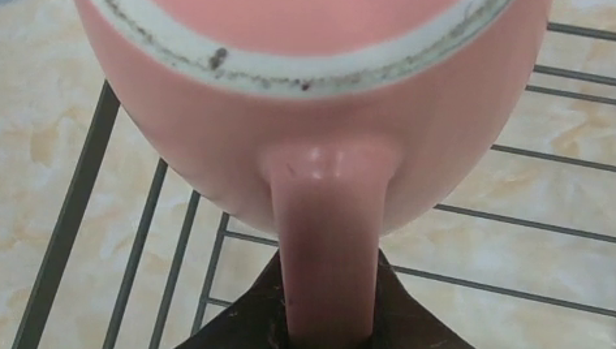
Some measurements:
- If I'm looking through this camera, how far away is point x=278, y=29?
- approx. 2.3 inches
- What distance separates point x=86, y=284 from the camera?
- approx. 10.8 inches
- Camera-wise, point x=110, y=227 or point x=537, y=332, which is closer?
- point x=537, y=332
